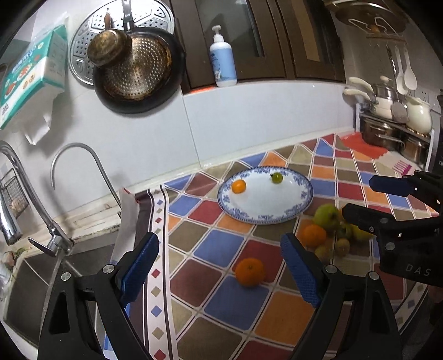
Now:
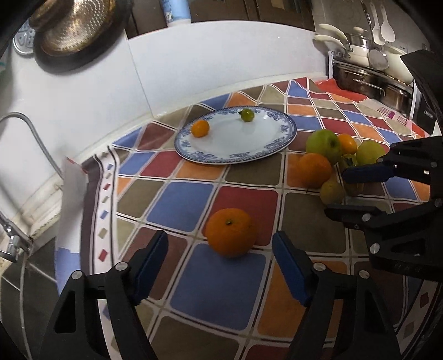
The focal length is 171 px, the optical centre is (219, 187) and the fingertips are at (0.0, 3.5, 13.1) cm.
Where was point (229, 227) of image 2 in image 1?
[249, 270]
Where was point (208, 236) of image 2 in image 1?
[236, 272]
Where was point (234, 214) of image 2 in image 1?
[254, 263]
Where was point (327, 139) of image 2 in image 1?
[328, 215]
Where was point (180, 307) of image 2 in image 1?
[210, 313]
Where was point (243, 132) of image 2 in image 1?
[271, 195]
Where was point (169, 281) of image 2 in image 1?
[206, 296]
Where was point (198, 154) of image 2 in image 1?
[235, 211]
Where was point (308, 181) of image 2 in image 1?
[308, 243]
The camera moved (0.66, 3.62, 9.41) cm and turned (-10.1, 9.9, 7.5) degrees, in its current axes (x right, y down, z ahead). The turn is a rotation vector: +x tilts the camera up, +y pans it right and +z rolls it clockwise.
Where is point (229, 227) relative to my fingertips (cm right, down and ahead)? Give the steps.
In image 1: (249, 270)
Lens distortion: small
With the camera's turn undone = (249, 270) rotated by (10.1, -9.9, -7.5) degrees = (226, 232)
Shift in y = 232 − 227 = 5 px, too small to triangulate
Depth ≈ 12.6 cm
Right of the camera = (x − centre x) × depth / focal length = (229 − 219) × 12.6 / 171 = 0.7 cm
Down from the camera = (y − centre y) × depth / focal length = (227 − 187) × 12.6 / 171 = 2.9 cm
Offset = (right, down, depth) − fingertips = (0.7, 2.9, 12.6) − (0.0, 3.5, 13.1) = (0.7, -0.6, -0.5) cm
Is that point where the fingertips would close? yes
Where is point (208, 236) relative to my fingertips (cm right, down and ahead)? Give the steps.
In image 1: (236, 272)
Lens distortion: small
With the camera's turn undone = (236, 272) rotated by (10.1, -9.9, -7.5) degrees = (215, 236)
Shift in x = 215 − 208 = 7 px, too small to triangulate
Depth ≈ 13.4 cm
Right of the camera ≈ -0.9 cm
Down from the camera ≈ 4.0 cm
Offset = (right, down, depth) − fingertips = (-0.9, 4.0, 13.4) − (0.0, 3.5, 13.1) = (-0.9, 0.5, 0.3) cm
Is that point where the fingertips would close? yes
